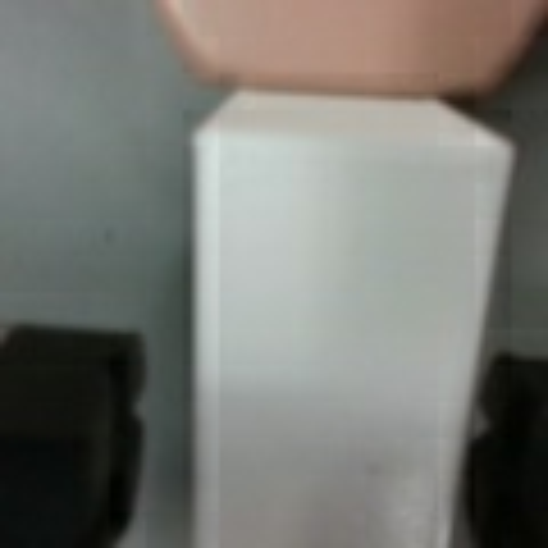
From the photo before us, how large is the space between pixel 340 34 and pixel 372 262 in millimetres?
30

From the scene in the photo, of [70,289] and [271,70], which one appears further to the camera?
[70,289]

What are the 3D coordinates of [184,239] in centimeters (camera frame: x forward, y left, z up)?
(9.0, 1.4, 0.7)

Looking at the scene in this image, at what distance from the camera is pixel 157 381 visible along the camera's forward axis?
0.316ft

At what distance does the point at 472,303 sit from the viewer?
0.05 meters

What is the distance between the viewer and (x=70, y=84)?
0.08 metres

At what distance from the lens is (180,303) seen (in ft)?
0.30

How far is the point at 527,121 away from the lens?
3.33 inches

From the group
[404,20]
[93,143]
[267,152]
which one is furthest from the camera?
[93,143]

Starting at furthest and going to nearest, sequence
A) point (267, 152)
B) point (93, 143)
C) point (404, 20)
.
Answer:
point (93, 143) > point (404, 20) > point (267, 152)

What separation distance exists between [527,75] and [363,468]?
55mm

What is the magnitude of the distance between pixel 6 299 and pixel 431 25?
0.208ft

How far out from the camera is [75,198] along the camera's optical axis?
0.09 m

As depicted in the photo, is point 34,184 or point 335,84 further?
point 34,184

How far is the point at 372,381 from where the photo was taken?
0.05 metres

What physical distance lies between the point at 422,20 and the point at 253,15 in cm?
1.6

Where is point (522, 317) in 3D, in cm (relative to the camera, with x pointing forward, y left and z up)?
(9.3, -3.0, -0.3)

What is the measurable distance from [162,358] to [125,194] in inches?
0.90

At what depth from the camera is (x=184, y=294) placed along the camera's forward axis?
0.09m

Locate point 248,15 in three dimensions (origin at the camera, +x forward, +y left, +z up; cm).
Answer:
(6.5, 0.4, 2.6)

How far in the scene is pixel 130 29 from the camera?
0.08 m

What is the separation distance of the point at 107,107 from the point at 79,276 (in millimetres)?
22

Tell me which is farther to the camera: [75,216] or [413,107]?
[75,216]
